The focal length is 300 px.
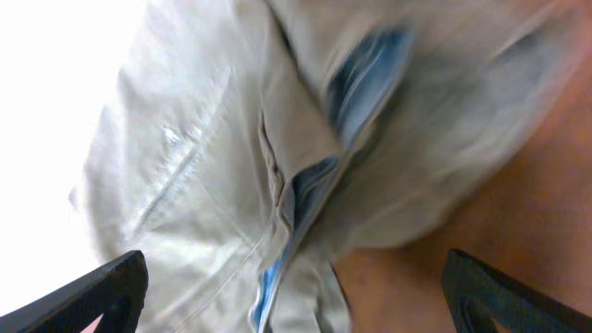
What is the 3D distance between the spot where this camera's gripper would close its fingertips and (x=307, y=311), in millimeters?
49

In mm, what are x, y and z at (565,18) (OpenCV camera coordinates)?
(89, -48, 98)

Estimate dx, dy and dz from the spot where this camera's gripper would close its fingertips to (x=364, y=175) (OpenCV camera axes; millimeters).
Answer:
(30, -31, 31)

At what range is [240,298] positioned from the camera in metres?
0.15

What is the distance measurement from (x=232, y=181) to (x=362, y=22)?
0.10m

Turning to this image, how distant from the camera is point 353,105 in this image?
0.323 ft

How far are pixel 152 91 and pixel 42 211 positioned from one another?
0.18 m

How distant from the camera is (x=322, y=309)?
5.40 inches

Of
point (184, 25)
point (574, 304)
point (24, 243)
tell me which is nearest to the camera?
point (574, 304)

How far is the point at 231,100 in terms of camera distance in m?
0.17

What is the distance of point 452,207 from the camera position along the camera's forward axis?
0.376ft

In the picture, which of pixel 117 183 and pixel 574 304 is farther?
pixel 117 183

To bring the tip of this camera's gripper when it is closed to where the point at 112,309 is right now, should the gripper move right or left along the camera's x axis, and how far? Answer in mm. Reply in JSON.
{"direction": "left", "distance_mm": 48}

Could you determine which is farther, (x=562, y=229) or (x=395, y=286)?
(x=395, y=286)

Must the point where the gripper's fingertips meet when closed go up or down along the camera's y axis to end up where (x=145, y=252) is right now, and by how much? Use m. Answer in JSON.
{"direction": "down", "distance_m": 0.019}

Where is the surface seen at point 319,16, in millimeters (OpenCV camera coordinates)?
(9, -53, 106)

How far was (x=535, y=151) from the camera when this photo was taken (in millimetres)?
100

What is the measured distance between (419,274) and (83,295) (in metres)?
0.11

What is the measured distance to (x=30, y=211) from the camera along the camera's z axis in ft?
0.91

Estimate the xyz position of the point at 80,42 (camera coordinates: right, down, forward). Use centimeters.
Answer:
(-17.2, -9.9, 24.0)

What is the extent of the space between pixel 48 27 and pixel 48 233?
19.7 cm

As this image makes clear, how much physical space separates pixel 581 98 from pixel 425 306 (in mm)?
90

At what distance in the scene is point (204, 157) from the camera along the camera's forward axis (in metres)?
0.18

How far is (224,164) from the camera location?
0.17m

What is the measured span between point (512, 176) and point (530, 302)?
5.2 cm

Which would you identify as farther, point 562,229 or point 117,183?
point 117,183

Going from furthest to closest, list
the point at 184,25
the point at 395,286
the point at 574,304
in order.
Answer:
the point at 184,25 → the point at 395,286 → the point at 574,304
